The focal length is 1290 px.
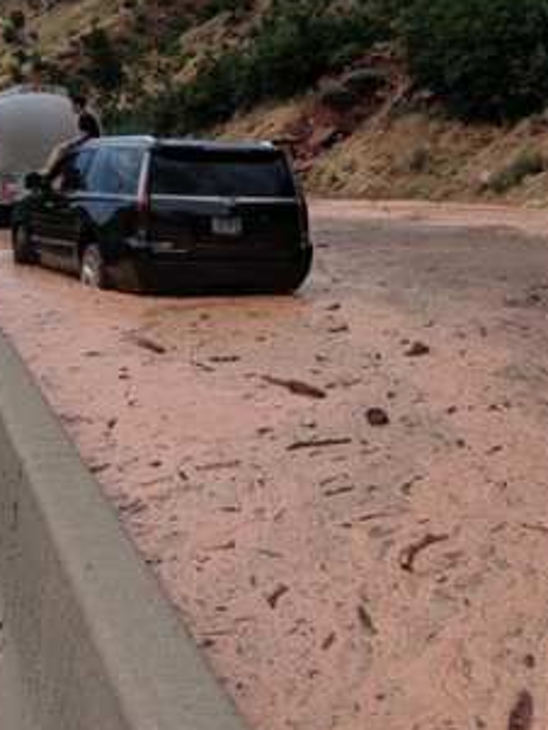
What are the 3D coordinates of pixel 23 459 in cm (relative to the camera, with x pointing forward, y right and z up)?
(472, -92, -35)

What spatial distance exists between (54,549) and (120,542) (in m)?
0.21

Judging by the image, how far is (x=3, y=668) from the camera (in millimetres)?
3949

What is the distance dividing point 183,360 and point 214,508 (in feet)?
11.7

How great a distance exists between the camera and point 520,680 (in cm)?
398

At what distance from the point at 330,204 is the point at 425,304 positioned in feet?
52.9

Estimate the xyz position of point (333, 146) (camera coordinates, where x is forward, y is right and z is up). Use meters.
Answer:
(34.28, 1.58, 5.83)

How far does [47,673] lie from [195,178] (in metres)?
9.16

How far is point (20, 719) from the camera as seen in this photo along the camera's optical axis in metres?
3.58

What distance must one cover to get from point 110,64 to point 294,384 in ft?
213

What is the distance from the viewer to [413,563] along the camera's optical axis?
500cm

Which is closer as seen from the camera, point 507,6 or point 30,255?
point 30,255

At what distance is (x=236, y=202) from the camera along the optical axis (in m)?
12.3

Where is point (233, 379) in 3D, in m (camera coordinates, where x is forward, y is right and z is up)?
(8.49, -0.27, -0.09)

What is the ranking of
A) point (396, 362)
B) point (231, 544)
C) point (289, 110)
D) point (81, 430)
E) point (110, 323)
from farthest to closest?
point (289, 110) > point (110, 323) > point (396, 362) > point (81, 430) > point (231, 544)

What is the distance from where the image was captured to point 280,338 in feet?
33.5

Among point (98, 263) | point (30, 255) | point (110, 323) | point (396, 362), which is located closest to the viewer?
point (396, 362)

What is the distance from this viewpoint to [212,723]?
2903mm

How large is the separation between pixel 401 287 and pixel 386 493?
7813 mm

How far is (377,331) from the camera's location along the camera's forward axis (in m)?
10.5

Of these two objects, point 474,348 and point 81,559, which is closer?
point 81,559

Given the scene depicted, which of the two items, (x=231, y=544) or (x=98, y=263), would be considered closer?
(x=231, y=544)

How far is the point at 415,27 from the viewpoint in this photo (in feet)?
97.8
